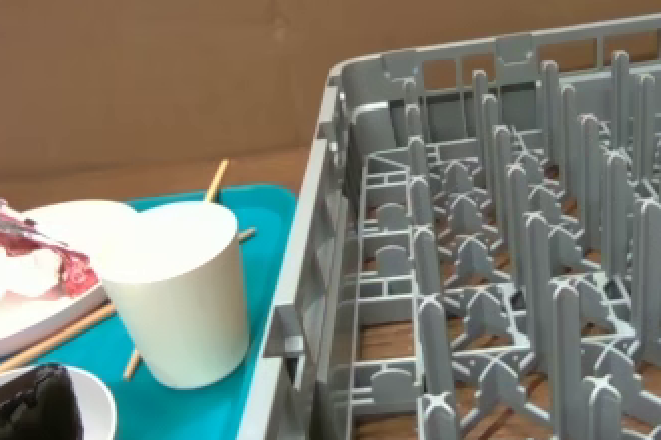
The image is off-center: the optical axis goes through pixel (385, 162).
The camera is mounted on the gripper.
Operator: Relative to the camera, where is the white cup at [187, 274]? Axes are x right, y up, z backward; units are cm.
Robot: (-9.7, -5.5, -31.9)
